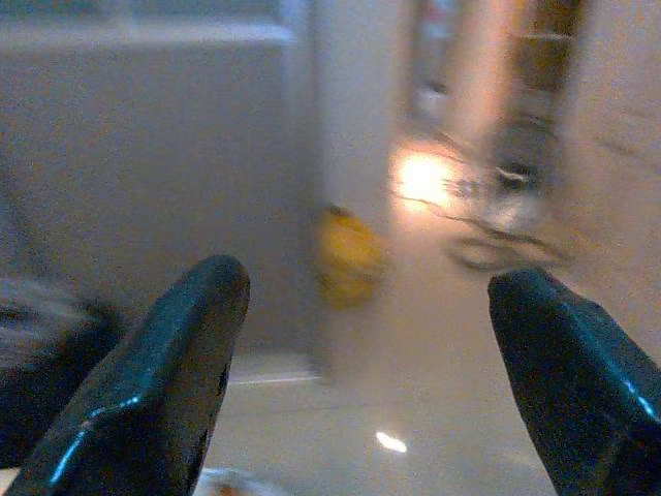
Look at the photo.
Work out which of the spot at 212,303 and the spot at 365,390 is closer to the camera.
Looks like the spot at 212,303.
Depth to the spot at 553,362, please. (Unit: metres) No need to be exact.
Roughly 0.07m.
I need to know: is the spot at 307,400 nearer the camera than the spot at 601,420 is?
No.
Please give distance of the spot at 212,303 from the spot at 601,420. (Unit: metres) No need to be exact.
I get 0.07m.
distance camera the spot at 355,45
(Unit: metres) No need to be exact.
Roughly 1.01m.
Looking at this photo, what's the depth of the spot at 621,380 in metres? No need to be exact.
Its depth is about 0.06m.
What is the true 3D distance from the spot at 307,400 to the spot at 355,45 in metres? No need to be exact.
I get 0.85m.
